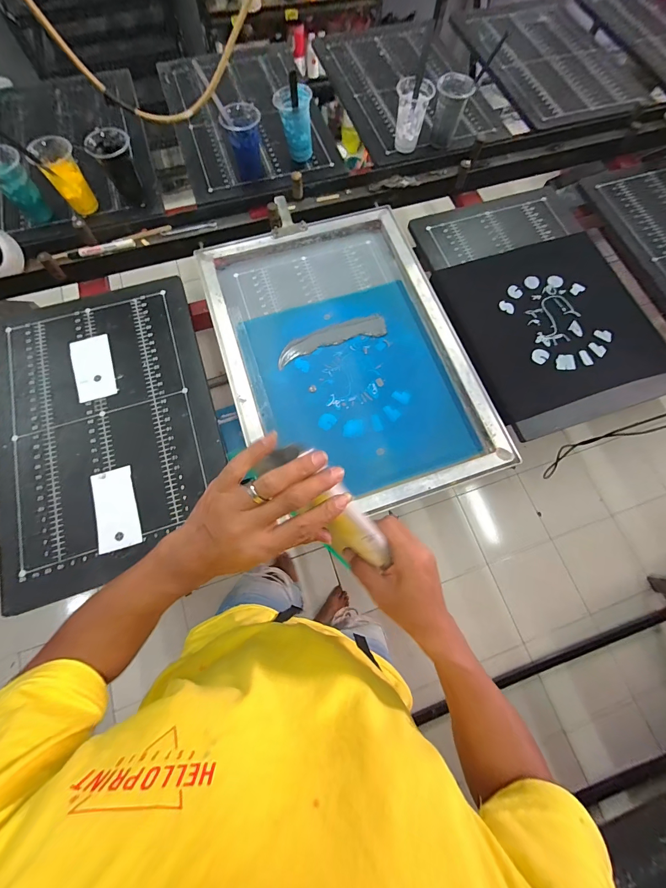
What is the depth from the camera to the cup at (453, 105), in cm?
85.9
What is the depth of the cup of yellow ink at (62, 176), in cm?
74.2
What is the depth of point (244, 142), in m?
0.752
